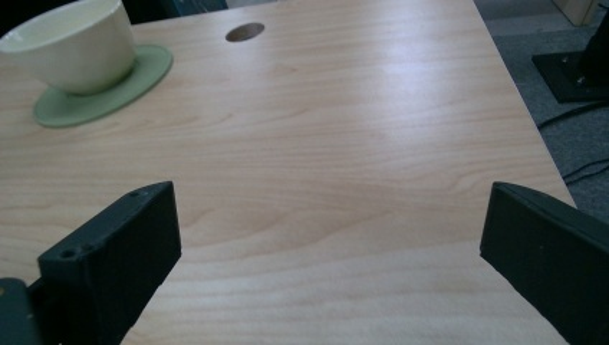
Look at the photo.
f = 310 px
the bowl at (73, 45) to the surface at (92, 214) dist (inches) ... 6.7
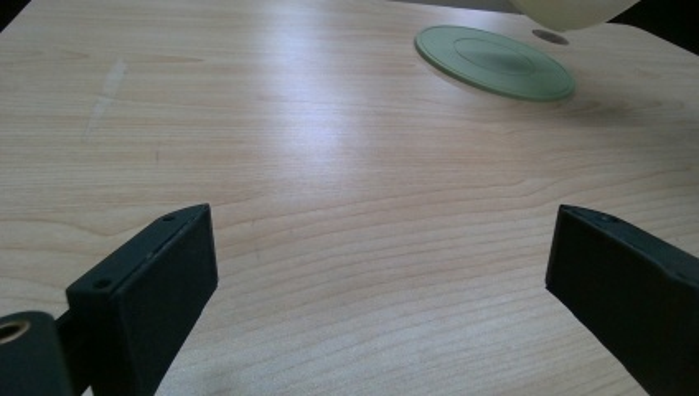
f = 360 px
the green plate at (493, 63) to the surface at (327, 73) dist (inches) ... 6.7
